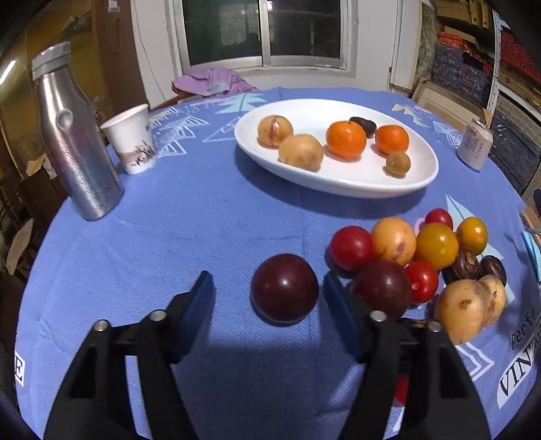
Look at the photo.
Say the depth of pixel x=300, y=224. Answer in millimeters.
=> 171
Say the depth of pixel x=298, y=126. Answer in millimeters.
=> 285
Say the depth of the plate at x=338, y=183. Answer in millimeters.
=> 147
Say the depth of pixel x=388, y=147. Answer in millimeters.
=> 212
Say the depth of pixel x=271, y=54. Answer in millimeters.
=> 1045
